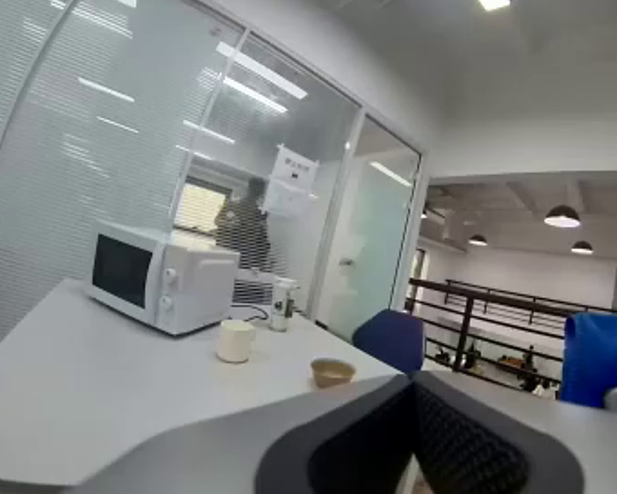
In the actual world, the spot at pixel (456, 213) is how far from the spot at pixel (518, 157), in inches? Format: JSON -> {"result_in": 135}
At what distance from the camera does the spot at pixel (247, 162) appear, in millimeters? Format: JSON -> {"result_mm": 1806}
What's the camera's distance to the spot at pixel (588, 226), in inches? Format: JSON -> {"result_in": 133}
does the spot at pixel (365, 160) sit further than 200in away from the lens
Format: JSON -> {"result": false}
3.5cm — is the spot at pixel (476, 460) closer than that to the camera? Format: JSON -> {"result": false}
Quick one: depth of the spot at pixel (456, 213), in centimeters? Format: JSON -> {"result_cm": 503}
